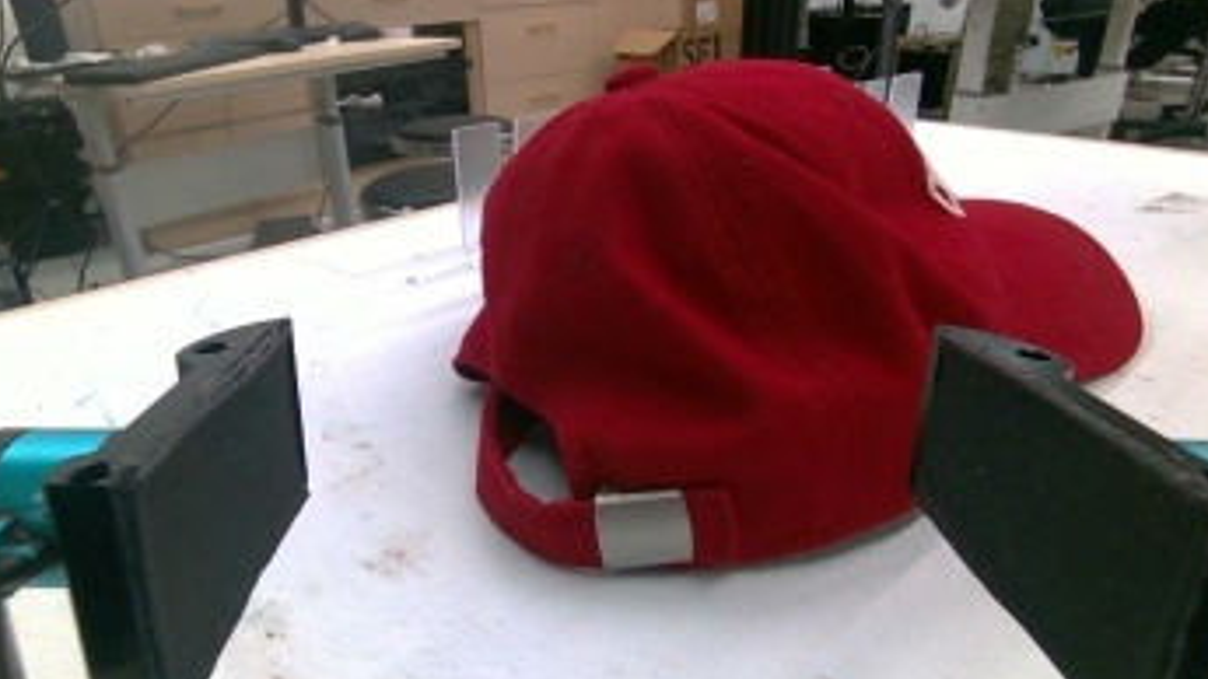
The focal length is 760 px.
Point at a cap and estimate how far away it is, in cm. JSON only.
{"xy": [768, 288], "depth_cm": 18.6}
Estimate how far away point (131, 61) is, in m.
1.439
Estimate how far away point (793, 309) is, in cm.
18.6
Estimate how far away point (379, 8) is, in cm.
247.0
